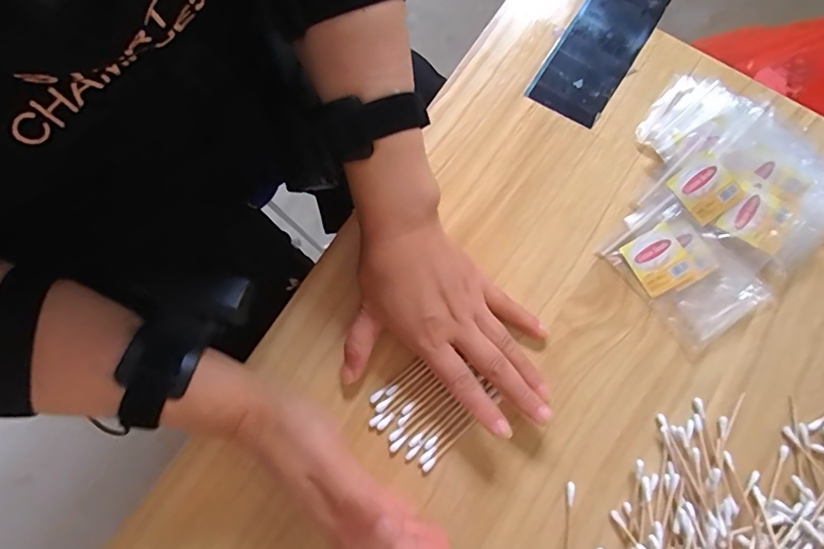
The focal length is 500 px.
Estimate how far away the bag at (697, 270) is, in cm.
35.8
